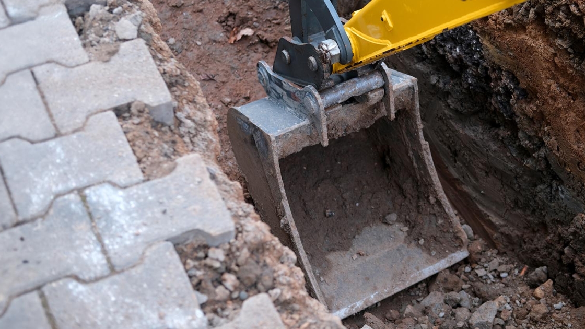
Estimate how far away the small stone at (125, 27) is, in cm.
249.6
